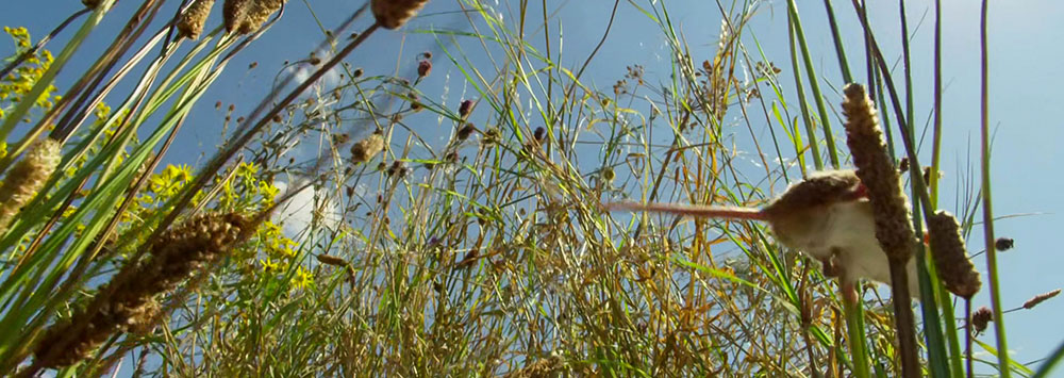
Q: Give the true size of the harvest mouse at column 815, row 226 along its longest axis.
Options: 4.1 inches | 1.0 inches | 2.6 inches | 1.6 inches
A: 4.1 inches
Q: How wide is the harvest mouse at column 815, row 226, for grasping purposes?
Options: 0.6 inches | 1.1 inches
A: 1.1 inches
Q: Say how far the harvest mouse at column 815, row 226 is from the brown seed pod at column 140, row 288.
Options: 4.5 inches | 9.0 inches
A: 9.0 inches
